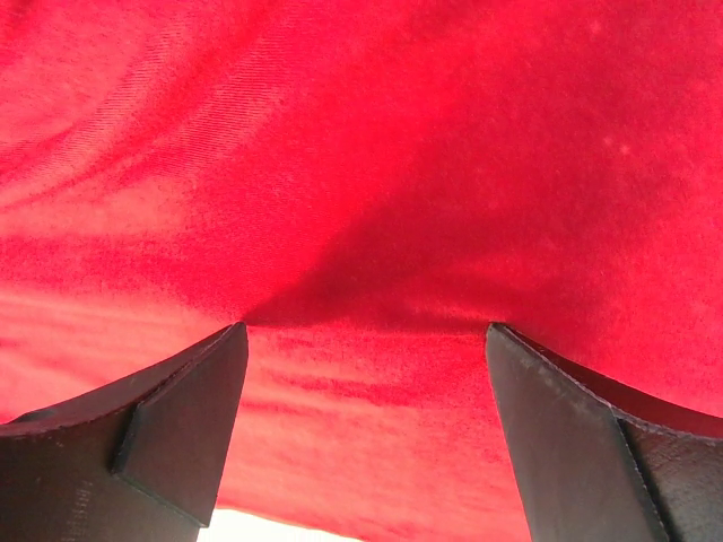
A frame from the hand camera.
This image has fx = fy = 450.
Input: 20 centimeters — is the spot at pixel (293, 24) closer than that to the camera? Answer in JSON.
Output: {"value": true}
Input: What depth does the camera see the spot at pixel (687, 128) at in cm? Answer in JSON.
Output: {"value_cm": 9.9}
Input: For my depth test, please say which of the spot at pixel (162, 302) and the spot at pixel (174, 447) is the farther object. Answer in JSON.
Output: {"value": "spot at pixel (162, 302)"}
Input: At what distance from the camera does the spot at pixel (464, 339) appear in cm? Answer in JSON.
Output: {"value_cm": 14.3}
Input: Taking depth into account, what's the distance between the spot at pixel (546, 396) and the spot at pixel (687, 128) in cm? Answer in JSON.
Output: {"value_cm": 6.9}
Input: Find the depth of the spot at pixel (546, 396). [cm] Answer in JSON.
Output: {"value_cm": 10.0}
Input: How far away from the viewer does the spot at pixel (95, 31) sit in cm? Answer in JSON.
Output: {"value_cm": 11.8}
